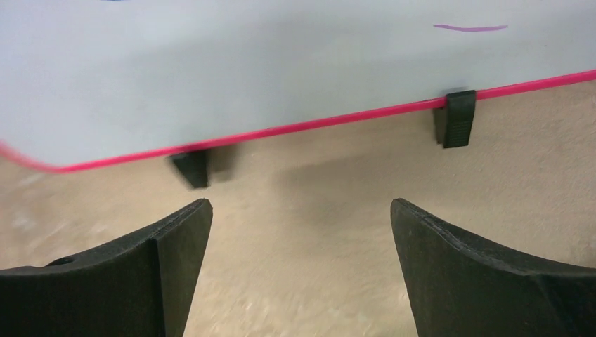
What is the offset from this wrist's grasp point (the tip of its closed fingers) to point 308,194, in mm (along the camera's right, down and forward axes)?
(5, -2, 46)

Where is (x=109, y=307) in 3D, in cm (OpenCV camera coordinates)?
(-4.6, 3.2, 7.2)

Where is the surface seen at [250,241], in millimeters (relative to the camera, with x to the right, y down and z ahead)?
(-36, 46, 204)

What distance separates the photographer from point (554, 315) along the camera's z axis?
0.056m

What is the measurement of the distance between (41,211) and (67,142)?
97 millimetres

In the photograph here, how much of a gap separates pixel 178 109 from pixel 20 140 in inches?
4.02

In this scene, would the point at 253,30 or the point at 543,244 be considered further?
the point at 543,244

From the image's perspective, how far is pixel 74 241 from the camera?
0.228 meters

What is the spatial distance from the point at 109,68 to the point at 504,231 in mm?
225

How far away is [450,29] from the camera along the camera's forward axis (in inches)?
4.87

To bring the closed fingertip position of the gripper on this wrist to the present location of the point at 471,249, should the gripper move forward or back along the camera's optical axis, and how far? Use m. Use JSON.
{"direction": "back", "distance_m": 0.065}

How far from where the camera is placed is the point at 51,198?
22.9 cm

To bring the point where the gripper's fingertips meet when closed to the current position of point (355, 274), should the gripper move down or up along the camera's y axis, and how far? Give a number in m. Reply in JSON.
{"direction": "down", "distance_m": 0.049}

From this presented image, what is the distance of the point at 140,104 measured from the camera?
15.3 centimetres

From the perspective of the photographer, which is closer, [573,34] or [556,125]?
[573,34]

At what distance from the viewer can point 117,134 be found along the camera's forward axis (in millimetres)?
169

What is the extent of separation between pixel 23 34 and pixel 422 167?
202mm

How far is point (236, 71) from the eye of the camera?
139mm

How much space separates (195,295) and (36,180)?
15.2 centimetres

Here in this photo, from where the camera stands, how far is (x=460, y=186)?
18.0 centimetres

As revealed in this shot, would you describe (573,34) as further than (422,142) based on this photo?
No

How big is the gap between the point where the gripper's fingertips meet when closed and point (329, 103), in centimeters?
5.3

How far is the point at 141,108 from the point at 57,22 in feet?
0.153

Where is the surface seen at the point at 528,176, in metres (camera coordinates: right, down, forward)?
(0.129, 0.002, 0.173)

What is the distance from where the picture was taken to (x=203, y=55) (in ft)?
0.433
